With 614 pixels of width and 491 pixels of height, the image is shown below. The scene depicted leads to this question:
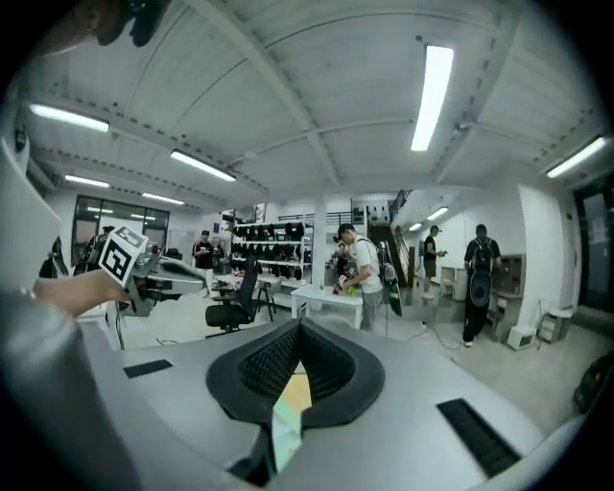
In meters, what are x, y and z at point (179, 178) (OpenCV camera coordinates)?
(-2.952, -1.598, 2.601)

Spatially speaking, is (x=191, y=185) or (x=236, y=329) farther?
(x=191, y=185)

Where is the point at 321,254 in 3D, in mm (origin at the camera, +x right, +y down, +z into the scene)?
(352, 173, 3001)

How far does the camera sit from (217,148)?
1882 mm

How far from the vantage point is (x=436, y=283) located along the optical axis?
369.9 centimetres

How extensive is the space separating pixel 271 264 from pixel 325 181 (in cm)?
212.9

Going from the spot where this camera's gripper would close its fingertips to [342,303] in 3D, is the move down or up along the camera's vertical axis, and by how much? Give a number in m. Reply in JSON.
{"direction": "down", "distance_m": 0.524}

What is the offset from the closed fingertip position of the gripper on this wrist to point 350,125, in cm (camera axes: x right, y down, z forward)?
(52.5, -143.1, 121.3)

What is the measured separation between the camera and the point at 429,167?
1951mm

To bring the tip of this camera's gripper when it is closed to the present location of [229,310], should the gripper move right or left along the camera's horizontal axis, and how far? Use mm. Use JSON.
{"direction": "left", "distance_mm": 918}

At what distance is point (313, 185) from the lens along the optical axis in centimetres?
312.2

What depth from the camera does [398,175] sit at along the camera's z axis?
94.88 inches

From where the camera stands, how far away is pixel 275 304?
296.8cm

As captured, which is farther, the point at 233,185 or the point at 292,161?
the point at 233,185

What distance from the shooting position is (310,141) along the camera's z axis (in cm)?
163.8

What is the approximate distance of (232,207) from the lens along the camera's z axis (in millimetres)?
4218

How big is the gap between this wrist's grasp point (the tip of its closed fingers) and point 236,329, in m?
2.04

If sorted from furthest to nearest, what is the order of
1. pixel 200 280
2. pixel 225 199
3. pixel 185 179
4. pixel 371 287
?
pixel 225 199
pixel 185 179
pixel 371 287
pixel 200 280

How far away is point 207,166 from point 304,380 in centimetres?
272.8

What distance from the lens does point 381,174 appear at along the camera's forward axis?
2.51 m

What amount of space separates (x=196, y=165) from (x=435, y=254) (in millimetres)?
4844

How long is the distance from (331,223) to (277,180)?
209.98 inches

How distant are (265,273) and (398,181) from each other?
3.47 m

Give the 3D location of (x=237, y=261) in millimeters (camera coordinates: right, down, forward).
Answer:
(-1617, 359, 3275)

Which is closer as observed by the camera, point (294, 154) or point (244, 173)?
point (294, 154)

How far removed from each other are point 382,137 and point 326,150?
0.84 m

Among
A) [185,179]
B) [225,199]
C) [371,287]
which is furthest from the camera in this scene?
[225,199]
